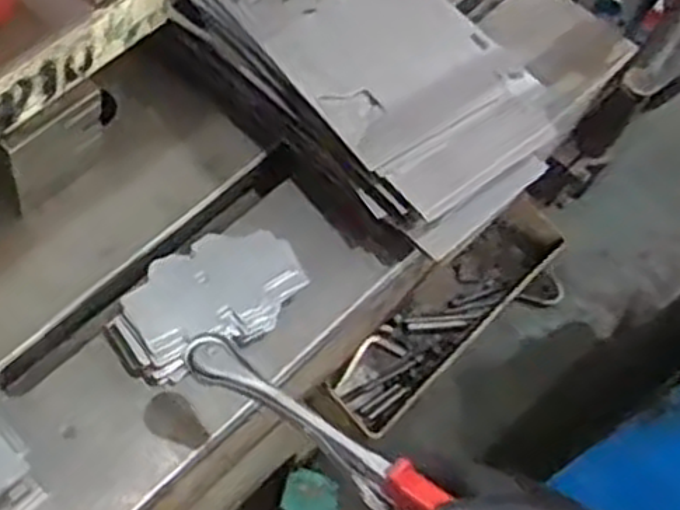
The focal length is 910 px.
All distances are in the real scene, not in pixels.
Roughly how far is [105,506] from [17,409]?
0.269 feet

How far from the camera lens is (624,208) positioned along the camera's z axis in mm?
2135

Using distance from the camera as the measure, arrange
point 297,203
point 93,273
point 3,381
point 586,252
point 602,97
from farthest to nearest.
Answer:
point 586,252
point 602,97
point 297,203
point 93,273
point 3,381

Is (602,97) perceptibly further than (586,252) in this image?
No

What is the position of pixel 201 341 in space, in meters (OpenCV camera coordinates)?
(-0.078, 0.048, 0.506)

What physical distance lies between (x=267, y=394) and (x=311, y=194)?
21.9 cm

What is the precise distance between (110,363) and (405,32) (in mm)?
316

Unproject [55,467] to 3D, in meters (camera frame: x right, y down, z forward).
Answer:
(-0.174, 0.131, 0.538)

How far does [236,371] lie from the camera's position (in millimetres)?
494

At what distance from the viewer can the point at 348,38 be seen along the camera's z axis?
660mm

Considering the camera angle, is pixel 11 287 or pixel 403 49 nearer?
pixel 11 287

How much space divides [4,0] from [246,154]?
21.0 cm

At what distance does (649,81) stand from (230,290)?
394 millimetres

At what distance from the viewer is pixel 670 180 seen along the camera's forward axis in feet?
6.892

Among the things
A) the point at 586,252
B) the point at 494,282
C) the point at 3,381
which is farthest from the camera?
the point at 586,252

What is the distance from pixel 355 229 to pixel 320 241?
0.027m

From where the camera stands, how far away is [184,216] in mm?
648

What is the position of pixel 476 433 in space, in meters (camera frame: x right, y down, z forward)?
(0.249, 0.338, 1.785)

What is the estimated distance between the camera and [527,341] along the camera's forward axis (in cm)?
194.4

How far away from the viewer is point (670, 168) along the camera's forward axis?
2.092 metres

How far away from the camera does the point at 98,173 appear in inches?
25.90

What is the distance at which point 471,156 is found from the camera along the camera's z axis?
2.153 ft

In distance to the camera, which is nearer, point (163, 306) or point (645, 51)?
point (163, 306)
